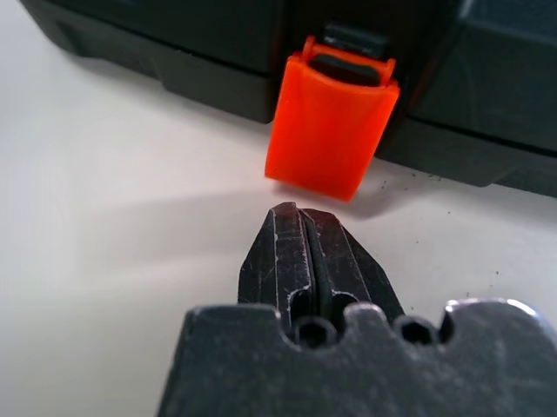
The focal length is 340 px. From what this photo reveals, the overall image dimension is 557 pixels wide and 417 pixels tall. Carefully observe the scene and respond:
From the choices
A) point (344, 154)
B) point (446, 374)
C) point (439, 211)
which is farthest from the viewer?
point (439, 211)

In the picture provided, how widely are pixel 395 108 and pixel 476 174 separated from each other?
34 millimetres

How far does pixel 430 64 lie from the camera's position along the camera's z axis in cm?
7.2

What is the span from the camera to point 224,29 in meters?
0.08

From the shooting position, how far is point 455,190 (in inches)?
4.43

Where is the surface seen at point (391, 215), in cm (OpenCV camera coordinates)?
(3.8, 0.3, 11.2)

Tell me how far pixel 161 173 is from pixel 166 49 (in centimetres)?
4.2

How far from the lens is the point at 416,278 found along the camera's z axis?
108mm

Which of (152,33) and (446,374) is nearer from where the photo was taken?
(446,374)

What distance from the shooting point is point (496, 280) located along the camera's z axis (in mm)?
108

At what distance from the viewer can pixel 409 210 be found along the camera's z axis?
11.2 centimetres

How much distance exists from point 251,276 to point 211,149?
64mm

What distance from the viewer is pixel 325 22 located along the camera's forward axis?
0.08 meters

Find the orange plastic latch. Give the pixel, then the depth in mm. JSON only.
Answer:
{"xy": [332, 127], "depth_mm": 84}

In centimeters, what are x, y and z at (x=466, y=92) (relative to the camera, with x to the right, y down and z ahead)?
(4.1, -2.5, 7.3)

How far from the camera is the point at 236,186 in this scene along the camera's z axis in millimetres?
117

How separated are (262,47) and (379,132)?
35mm

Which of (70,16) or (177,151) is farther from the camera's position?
(177,151)
